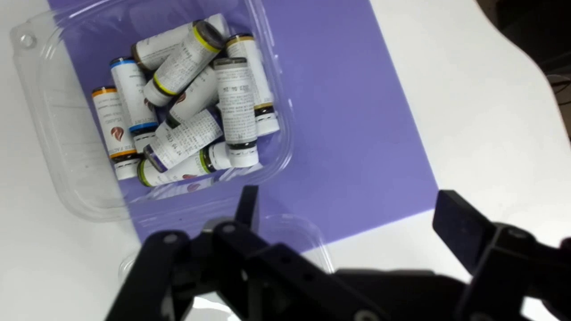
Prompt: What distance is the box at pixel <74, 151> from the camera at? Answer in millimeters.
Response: 307 millimeters

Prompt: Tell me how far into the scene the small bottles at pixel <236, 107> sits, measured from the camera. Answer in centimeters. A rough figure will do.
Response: 24 centimeters

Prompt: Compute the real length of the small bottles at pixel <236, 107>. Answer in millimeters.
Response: 82 millimeters

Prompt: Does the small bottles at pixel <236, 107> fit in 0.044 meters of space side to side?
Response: yes

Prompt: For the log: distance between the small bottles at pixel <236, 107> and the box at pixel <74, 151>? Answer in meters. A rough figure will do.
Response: 0.18 meters

